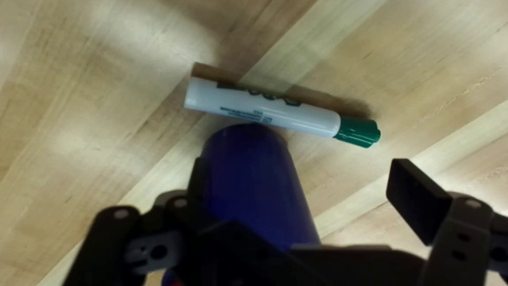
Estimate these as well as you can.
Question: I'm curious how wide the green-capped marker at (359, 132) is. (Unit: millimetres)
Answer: 17 millimetres

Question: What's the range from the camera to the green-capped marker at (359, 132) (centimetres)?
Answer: 19.7 centimetres

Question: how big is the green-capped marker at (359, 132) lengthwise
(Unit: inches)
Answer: 1.0 inches

